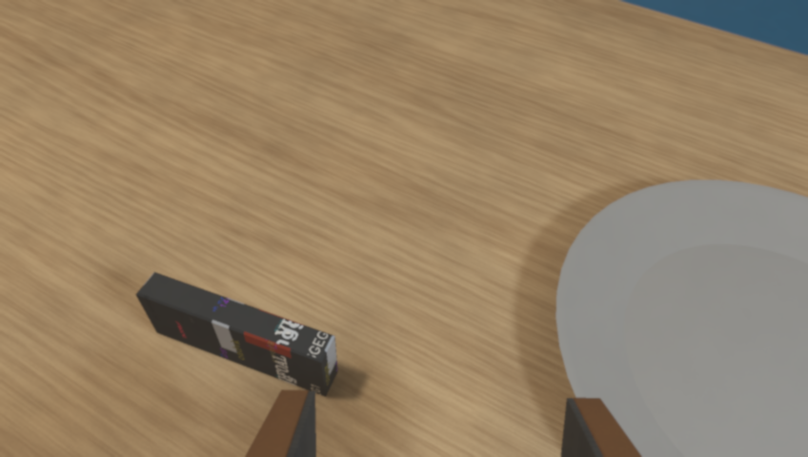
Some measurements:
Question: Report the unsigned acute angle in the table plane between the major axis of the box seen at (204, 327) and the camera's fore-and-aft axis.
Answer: 73 deg

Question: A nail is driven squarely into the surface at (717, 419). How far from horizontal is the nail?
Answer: 90 deg

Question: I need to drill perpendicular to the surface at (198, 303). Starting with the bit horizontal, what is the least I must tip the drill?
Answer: 90 deg

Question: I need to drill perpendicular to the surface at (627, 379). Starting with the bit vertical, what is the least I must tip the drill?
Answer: 21 deg

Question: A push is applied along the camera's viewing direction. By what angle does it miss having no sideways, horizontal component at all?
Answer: 41 deg

